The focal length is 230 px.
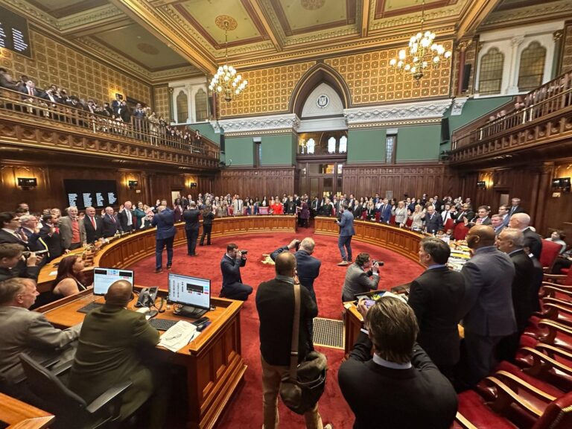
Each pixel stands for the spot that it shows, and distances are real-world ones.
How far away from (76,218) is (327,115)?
12.9 m

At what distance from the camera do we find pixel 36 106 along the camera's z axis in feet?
22.7

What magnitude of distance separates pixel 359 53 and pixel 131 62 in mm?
13155

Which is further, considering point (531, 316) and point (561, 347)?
point (531, 316)

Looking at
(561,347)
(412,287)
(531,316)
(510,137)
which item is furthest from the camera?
(510,137)

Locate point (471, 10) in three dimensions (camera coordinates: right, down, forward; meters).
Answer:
(7.33, -8.03, 9.26)

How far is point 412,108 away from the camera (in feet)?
38.1

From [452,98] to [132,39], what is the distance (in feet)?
52.7

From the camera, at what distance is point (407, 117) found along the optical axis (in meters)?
11.8

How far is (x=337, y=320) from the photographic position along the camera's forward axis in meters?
3.93

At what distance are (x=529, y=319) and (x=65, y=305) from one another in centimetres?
561

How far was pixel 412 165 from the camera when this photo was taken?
39.4ft

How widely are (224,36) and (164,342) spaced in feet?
46.2

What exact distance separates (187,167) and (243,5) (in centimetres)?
741

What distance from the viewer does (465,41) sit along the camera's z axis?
34.8 feet

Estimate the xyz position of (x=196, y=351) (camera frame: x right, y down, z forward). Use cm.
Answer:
(-74, 114, 196)

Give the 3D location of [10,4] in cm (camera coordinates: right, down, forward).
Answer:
(-1059, -804, 901)

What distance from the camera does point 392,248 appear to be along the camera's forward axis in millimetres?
8070

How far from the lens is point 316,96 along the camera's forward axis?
46.6 feet

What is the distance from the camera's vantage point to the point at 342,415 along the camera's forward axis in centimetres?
230

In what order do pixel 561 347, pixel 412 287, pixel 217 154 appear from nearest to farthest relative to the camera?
1. pixel 412 287
2. pixel 561 347
3. pixel 217 154

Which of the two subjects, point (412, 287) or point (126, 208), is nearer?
point (412, 287)

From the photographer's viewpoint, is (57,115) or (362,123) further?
(362,123)
